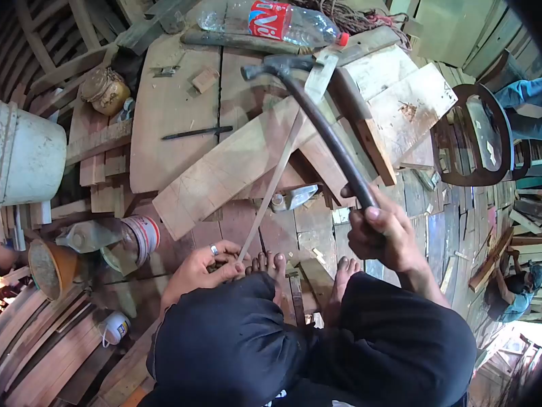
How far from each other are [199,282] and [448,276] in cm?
156.6

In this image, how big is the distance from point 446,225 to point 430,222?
0.17 m

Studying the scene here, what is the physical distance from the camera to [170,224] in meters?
0.33

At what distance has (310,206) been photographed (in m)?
1.03

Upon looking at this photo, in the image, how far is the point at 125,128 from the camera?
1.244ft

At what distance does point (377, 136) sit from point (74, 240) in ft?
2.98

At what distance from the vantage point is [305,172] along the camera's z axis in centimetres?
34.6

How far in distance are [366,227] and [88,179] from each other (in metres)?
0.69

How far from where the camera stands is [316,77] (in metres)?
0.29

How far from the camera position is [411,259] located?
0.21m

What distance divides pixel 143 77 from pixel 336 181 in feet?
1.50

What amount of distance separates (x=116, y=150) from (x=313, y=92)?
1.696 ft

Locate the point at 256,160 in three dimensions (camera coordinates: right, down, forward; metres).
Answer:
(-0.023, -0.068, 0.329)

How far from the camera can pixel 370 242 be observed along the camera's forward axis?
0.753ft

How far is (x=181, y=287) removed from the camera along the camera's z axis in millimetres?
273

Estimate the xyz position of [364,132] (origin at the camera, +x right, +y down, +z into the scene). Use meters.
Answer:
(0.155, -0.116, 0.304)

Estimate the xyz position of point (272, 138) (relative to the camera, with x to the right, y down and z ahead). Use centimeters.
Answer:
(0.3, -10.5, 32.8)

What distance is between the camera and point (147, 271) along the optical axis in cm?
102.7
